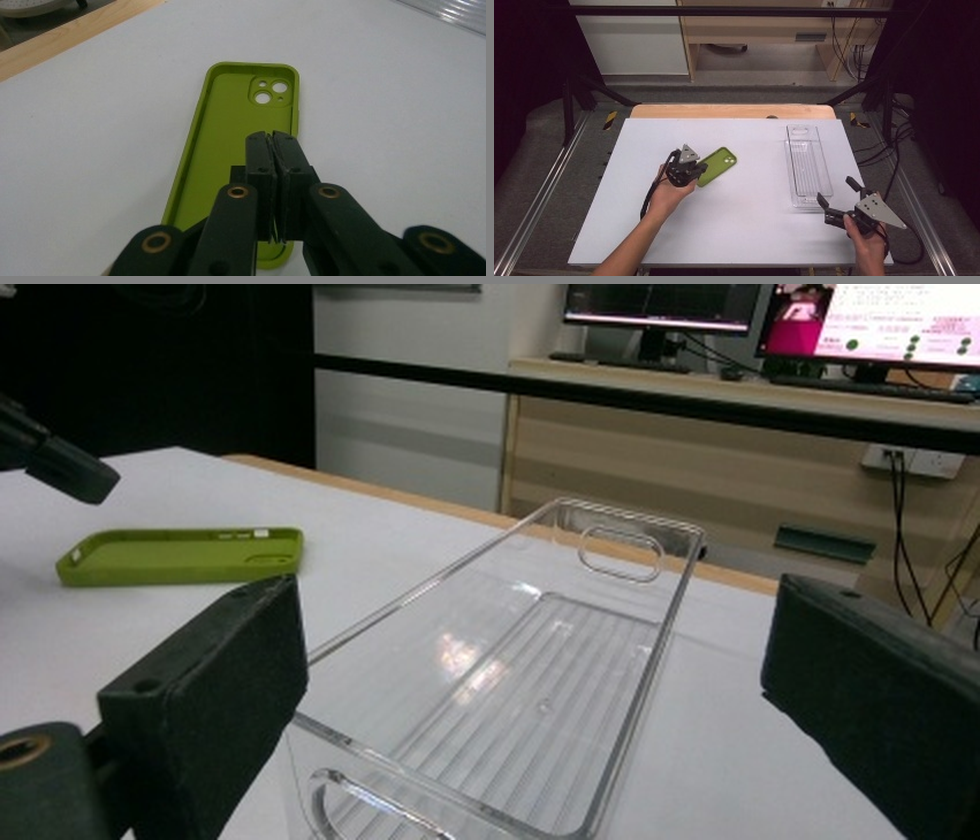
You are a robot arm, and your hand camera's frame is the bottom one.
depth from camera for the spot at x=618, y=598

~345 mm

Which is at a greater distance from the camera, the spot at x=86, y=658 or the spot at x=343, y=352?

the spot at x=343, y=352

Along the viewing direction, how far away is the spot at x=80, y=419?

~1192 mm

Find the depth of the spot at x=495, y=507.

~1655 mm

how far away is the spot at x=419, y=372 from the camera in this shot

~1278 mm

